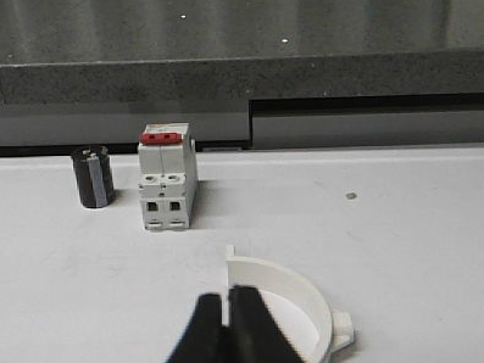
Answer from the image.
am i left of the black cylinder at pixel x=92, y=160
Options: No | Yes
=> No
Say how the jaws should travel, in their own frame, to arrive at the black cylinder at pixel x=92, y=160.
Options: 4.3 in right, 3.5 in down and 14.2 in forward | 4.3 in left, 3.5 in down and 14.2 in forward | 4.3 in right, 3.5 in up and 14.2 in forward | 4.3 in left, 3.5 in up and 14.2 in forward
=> 4.3 in left, 3.5 in down and 14.2 in forward
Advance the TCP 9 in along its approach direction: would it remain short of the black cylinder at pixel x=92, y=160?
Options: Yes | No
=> Yes
